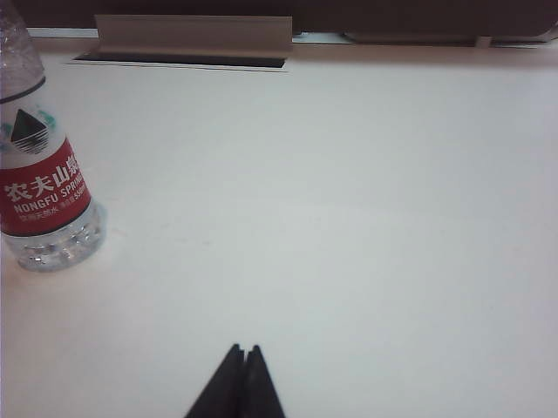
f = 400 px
**Question:** how much do we shift the wrist sideways to center the fingers on the bottle @ (40, 184)
Answer in a sentence.
**Answer:** To be in line with the bottle @ (40, 184), the fingertips should slide 150 millimeters to the left.

**Question:** how much further forward from fingertips to the bottle @ (40, 184)
Answer in a sentence.
**Answer:** The approach depth from the fingertips to the bottle @ (40, 184) is about 159 millimeters.

